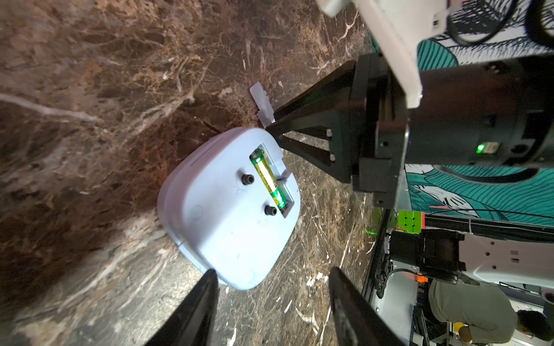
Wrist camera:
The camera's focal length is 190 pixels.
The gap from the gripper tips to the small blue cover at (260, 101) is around 15 cm.
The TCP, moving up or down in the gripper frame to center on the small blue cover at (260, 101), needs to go 6 cm up.
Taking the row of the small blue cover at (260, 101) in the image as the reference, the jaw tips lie below it.
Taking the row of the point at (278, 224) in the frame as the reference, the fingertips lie below it.
